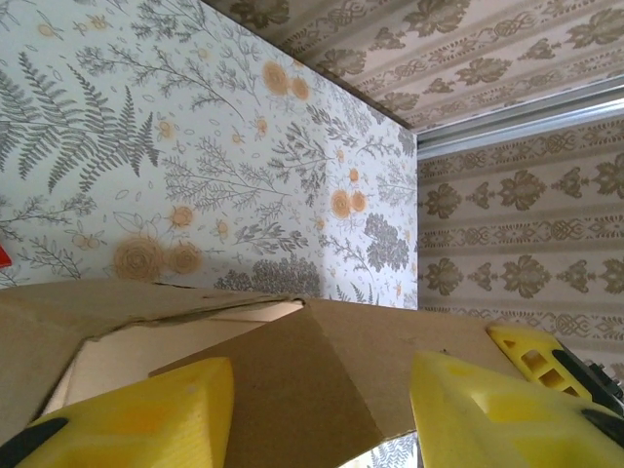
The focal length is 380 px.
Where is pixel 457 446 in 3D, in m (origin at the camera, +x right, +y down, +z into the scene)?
(0.025, 0.036, 0.065)

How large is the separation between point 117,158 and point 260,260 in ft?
0.570

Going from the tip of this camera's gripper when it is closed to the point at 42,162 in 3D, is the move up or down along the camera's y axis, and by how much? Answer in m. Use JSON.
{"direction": "up", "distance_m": 0.088}

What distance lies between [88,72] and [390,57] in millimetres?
359

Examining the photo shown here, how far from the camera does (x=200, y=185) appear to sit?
370 millimetres

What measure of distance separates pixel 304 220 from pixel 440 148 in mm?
376

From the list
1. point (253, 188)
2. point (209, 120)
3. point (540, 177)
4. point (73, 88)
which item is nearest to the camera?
point (73, 88)

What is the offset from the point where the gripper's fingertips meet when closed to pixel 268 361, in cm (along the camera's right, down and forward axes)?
(-1.5, 0.2, 1.4)

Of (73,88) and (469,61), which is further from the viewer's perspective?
(469,61)

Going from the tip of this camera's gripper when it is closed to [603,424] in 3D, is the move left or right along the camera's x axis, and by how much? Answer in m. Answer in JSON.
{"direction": "right", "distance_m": 0.043}

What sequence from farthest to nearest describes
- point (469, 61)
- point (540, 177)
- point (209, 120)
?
point (540, 177), point (469, 61), point (209, 120)

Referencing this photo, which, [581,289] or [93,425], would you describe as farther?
[581,289]

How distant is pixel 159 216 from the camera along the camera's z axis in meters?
0.338

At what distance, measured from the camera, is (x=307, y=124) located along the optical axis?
489 millimetres

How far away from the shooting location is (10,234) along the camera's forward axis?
10.22 inches

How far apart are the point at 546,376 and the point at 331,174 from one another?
14.46 inches

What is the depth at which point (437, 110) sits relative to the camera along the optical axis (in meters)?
0.640

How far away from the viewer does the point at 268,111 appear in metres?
0.441

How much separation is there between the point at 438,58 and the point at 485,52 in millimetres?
58

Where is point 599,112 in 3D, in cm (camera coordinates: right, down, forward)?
(41.6, -17.9, 55.1)

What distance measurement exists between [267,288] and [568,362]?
11.48 inches

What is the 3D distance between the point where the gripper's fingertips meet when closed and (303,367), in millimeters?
13

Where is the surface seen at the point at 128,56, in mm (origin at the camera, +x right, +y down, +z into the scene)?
(-163, -155, 327)

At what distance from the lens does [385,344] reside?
0.134 meters

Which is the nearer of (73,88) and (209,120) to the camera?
(73,88)

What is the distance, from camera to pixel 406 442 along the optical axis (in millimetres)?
603

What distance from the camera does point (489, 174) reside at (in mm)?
661
